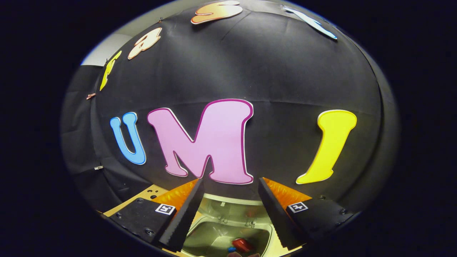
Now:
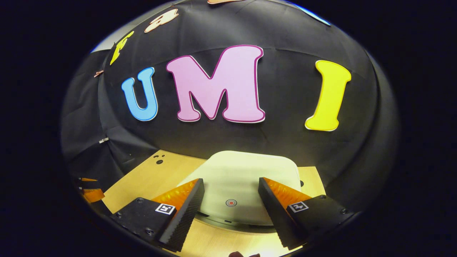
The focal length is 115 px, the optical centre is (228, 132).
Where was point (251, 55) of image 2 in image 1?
[237, 115]
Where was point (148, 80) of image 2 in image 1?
[132, 127]
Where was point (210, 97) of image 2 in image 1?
[194, 160]
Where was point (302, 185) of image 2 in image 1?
hidden
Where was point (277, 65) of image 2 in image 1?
[270, 128]
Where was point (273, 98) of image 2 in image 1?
[262, 163]
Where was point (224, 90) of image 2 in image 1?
[208, 155]
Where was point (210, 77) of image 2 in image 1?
[193, 140]
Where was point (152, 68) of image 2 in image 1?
[134, 114]
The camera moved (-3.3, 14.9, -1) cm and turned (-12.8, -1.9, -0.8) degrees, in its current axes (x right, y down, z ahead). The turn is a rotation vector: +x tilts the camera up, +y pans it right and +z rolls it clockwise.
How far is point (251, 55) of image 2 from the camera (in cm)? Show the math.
Match in image 1: (237, 115)
Lens distortion: too large to triangulate
Estimated depth ≈ 25.2 cm
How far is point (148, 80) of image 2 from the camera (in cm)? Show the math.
Match in image 1: (132, 127)
Lens distortion: too large to triangulate
Estimated depth ≈ 36.6 cm
